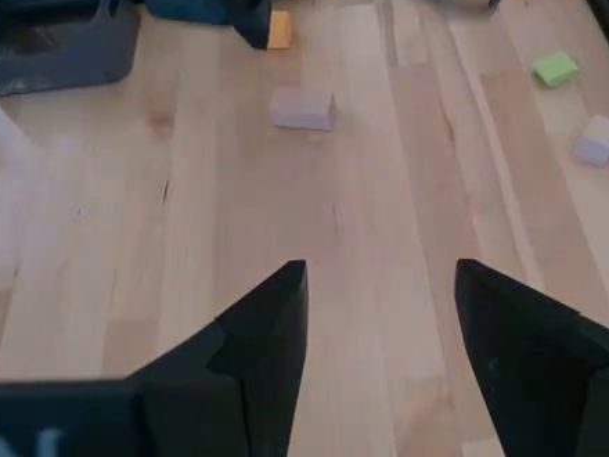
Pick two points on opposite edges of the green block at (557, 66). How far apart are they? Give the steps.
True span: about 4.3 cm
Edges: (536, 78), (573, 59)
Apparent span = sqrt((573 - 536)^2 + (78 - 59)^2) = 42 px
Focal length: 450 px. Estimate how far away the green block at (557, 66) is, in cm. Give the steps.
Depth = focal length * true span / apparent span = 450 * 4.3 / 42 = 46.1 cm
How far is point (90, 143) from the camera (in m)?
0.482
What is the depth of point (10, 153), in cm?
48.5
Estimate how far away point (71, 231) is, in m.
0.435
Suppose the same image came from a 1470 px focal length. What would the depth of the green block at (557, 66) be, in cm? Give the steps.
Depth = focal length * true span / apparent span = 1470 * 4.3 / 42 = 150.5 cm
